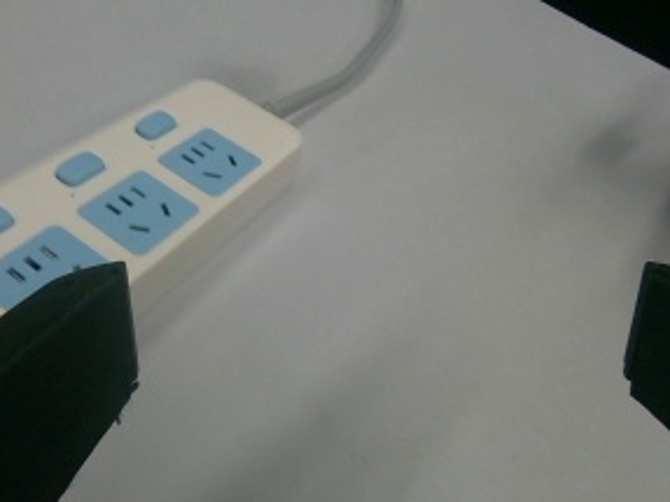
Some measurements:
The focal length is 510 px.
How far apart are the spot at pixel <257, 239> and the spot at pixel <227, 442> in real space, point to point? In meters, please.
0.096 m
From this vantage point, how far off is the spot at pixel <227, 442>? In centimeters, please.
It's about 18.2 cm away.
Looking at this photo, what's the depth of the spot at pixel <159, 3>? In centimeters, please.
It's about 35.5 cm away.
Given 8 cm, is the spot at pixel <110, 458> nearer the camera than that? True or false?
false
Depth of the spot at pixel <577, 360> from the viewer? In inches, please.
9.5 in.
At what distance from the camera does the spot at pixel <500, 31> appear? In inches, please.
It's roughly 17.8 in from the lens.
